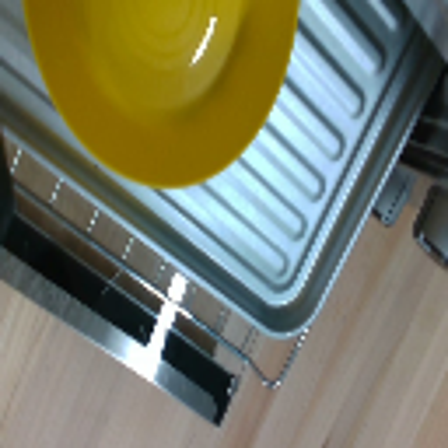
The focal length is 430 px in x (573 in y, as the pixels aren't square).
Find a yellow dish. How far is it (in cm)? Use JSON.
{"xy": [162, 78], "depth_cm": 22.9}
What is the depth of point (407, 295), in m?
0.413
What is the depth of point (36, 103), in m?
0.228
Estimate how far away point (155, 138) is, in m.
0.220
